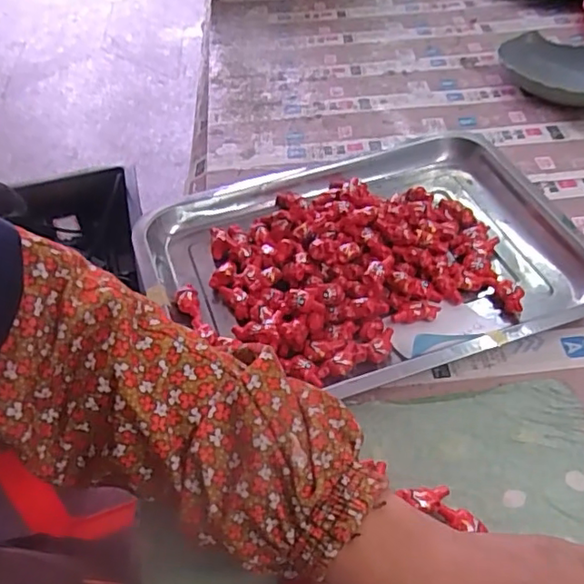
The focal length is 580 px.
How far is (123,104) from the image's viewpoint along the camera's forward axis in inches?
95.71

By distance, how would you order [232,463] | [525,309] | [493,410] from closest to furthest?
[232,463] → [493,410] → [525,309]

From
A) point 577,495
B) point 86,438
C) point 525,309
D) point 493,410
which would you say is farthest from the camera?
point 525,309

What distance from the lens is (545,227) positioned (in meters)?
0.504

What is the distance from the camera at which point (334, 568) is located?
25.2cm

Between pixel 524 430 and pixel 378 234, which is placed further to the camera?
pixel 378 234

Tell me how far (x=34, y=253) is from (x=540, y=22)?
0.785 m

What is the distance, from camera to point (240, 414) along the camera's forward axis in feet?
0.904

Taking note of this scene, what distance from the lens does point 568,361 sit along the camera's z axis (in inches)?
16.76

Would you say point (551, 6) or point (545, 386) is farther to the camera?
point (551, 6)

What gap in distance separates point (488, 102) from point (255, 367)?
1.740 feet

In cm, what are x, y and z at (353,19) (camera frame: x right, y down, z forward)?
(9.0, -38.2, 90.0)

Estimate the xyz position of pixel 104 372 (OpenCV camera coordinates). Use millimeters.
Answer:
(-91, 41, 283)

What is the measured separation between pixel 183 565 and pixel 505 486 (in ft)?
0.680

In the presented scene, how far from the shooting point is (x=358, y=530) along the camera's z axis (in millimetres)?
255

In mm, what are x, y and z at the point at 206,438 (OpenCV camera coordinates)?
(-41, 72, 275)

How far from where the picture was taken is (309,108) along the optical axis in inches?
28.33

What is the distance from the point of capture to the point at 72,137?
2269mm

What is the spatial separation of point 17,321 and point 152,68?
8.349 ft

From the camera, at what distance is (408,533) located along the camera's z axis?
0.259m

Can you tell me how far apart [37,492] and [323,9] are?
83.4 cm

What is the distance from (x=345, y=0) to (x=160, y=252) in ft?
2.014

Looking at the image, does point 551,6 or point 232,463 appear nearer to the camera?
point 232,463
